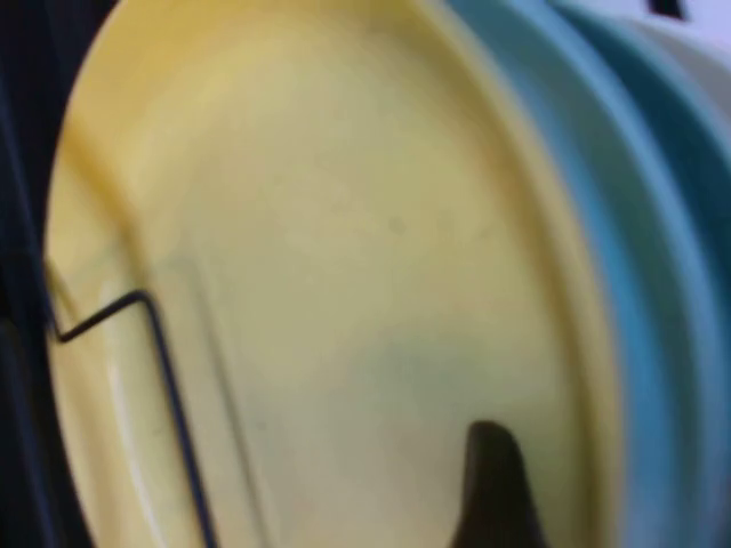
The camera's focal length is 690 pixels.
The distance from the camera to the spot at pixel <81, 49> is 265mm.
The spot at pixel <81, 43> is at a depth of 265mm.
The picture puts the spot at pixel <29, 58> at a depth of 254mm.
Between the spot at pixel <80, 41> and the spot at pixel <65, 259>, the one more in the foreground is the spot at pixel <65, 259>.
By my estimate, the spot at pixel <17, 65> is 252mm from the camera.
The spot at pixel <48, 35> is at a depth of 260mm.
